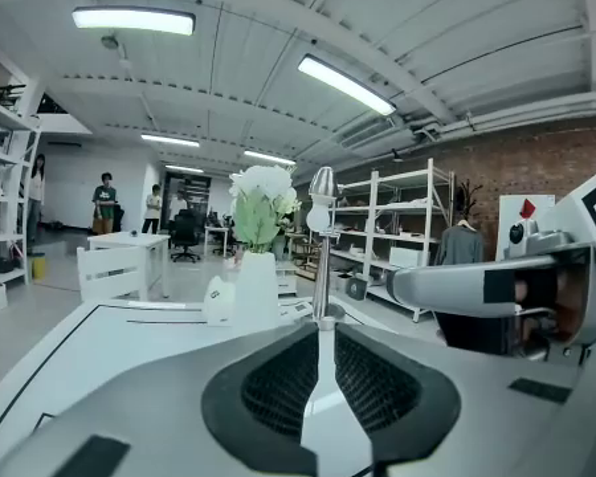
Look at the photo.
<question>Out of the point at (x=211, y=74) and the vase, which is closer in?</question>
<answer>The vase.</answer>
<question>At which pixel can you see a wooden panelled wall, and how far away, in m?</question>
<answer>Wooden panelled wall not visible.</answer>
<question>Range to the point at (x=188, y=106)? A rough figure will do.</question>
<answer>2.8 metres.</answer>
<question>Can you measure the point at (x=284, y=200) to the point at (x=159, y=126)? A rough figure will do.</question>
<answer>4.9 metres.</answer>
